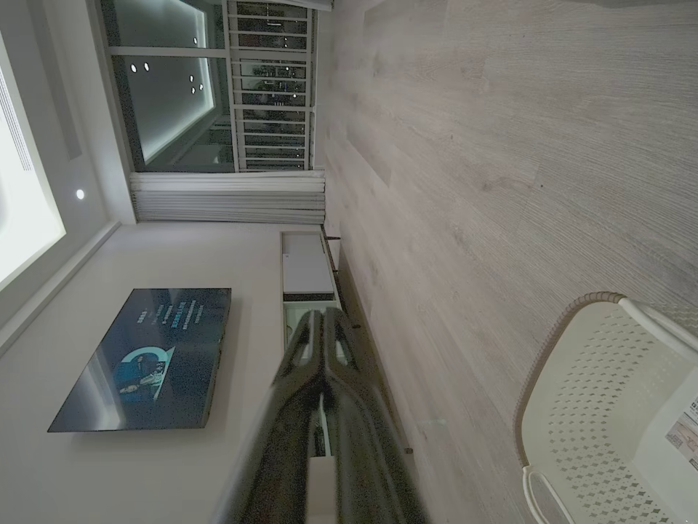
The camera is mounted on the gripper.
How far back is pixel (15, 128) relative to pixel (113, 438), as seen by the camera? Around 142 cm.
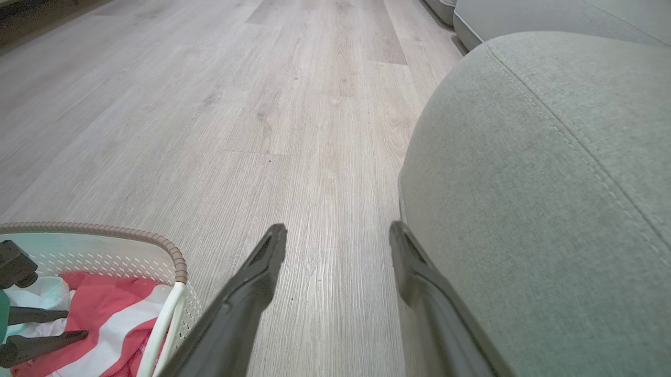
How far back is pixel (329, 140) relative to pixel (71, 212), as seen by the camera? Around 21 cm.
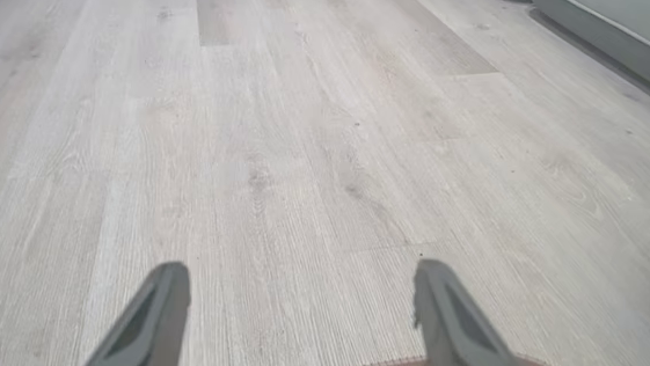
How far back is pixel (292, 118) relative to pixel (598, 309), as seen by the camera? Around 47 cm.
